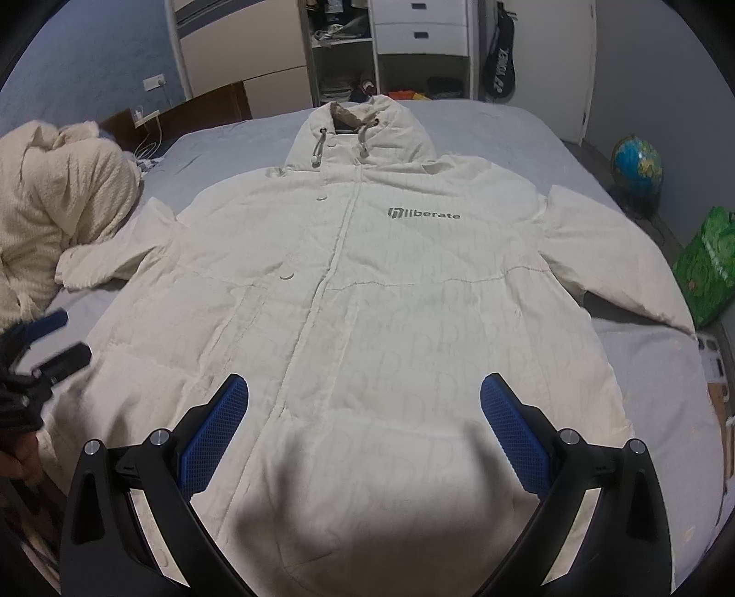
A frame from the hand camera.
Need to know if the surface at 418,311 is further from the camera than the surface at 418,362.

Yes.

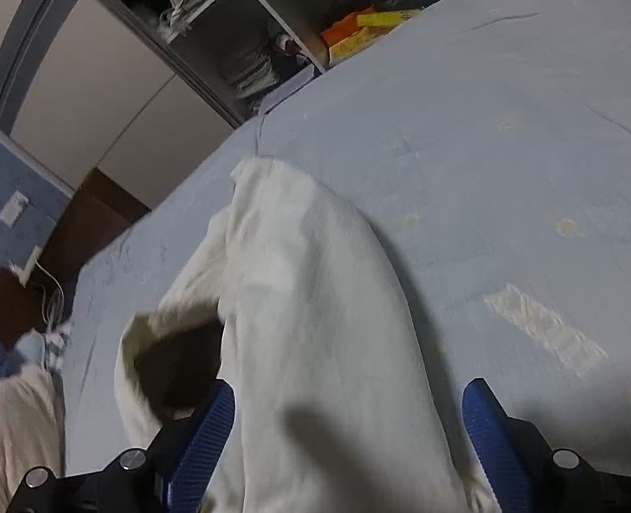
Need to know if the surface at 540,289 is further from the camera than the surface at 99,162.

No.

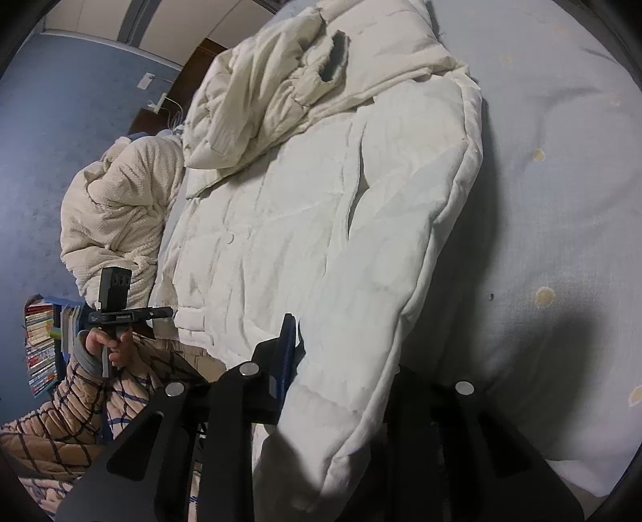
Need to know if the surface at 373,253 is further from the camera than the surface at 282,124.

No.

